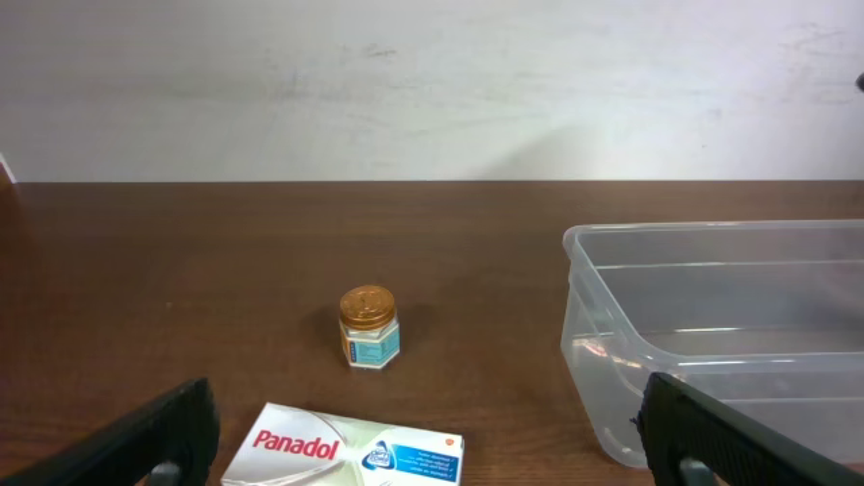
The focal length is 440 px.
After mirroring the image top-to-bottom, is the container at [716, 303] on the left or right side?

right

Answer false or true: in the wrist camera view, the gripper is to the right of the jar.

true

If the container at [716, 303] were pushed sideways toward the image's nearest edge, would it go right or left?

right

